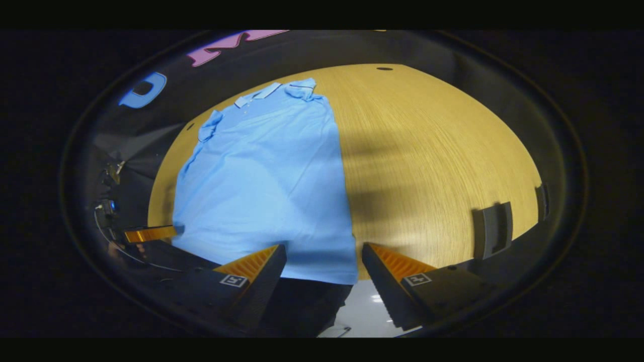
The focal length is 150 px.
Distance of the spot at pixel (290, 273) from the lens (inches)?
6.4 inches

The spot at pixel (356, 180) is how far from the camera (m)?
0.196 metres

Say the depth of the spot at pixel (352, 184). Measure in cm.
19.6 centimetres

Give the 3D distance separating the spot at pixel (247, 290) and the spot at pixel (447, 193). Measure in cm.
25.4 centimetres

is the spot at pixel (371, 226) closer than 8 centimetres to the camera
no

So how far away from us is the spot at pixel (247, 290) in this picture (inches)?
2.4 inches

